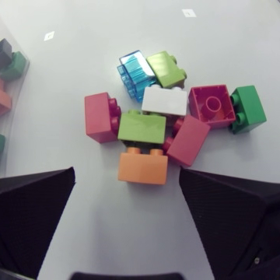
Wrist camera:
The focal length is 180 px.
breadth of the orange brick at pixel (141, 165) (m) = 0.019
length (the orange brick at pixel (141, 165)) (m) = 0.031
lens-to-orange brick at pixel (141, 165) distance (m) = 0.113
